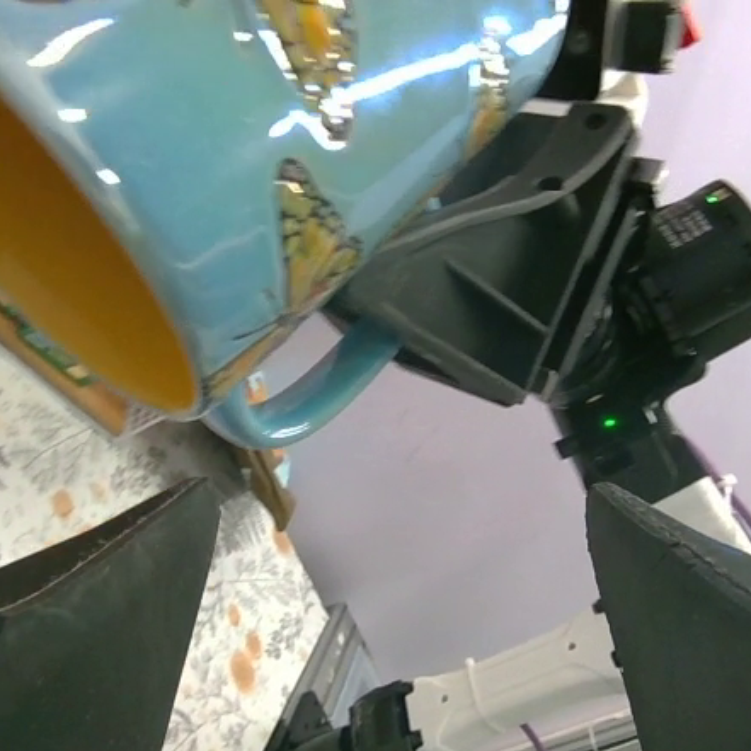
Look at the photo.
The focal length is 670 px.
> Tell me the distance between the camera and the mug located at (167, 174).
0.080 m
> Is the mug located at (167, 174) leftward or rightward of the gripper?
left
